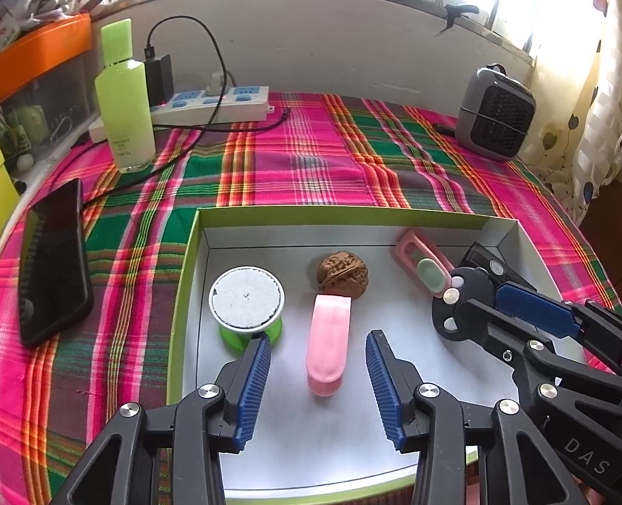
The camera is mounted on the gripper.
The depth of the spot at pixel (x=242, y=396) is 7.4 cm.
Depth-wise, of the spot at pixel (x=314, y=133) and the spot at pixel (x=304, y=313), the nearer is the spot at pixel (x=304, y=313).
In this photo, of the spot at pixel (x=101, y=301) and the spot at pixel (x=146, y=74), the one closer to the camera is the spot at pixel (x=101, y=301).
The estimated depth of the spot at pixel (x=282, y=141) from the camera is 27.1 cm.
